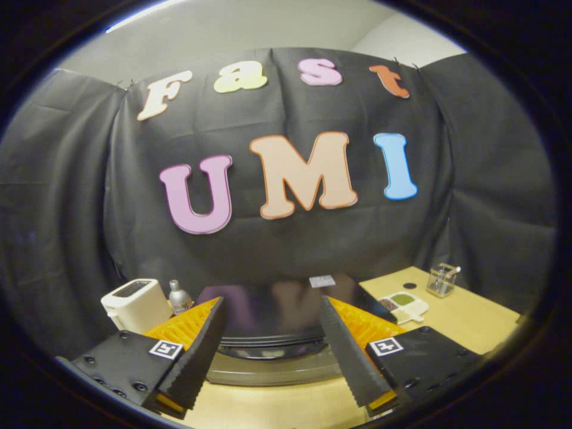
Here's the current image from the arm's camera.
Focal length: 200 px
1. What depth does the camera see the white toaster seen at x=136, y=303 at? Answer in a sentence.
The depth is 33.9 cm.
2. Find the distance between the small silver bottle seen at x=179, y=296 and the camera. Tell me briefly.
About 43.4 cm.
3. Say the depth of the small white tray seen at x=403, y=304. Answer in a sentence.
It's 45.1 cm away.
